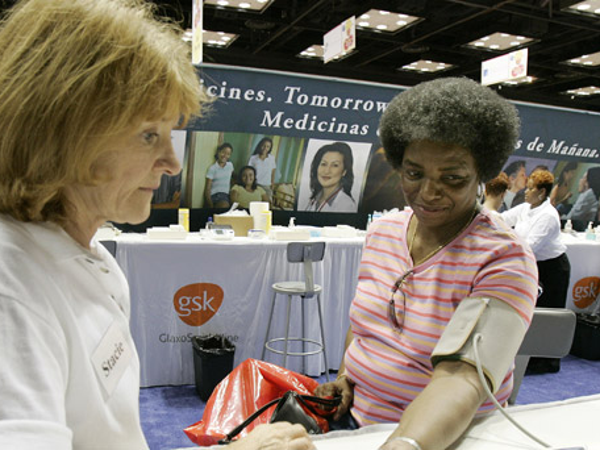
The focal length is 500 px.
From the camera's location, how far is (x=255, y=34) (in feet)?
30.2

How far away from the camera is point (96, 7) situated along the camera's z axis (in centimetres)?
66

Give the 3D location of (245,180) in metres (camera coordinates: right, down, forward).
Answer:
(-0.56, -0.45, 5.04)

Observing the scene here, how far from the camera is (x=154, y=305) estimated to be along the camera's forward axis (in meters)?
3.85

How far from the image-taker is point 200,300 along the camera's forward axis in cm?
396

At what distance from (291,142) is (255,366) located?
3687mm

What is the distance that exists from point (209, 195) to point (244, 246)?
112 centimetres

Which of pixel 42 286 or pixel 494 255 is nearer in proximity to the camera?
pixel 42 286

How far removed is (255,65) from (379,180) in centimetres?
584

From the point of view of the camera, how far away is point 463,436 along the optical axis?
3.68 ft

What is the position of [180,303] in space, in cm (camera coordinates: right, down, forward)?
(-95, 62, 391)

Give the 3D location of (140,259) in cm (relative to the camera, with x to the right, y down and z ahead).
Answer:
(-124, 27, 380)

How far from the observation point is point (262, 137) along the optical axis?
16.0 ft

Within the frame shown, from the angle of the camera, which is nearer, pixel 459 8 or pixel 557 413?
pixel 557 413

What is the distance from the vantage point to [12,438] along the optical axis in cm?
51

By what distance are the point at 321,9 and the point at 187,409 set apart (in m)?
6.48

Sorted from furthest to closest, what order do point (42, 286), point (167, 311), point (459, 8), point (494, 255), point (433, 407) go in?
point (459, 8)
point (167, 311)
point (494, 255)
point (433, 407)
point (42, 286)

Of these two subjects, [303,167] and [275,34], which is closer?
[303,167]

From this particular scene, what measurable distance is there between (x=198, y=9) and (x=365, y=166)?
7.75 feet

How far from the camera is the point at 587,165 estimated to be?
669cm

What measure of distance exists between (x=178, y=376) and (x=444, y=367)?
3.22 m

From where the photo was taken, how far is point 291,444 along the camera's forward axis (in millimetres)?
929

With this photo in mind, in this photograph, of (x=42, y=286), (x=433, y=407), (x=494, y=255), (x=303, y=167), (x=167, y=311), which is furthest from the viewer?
(x=303, y=167)
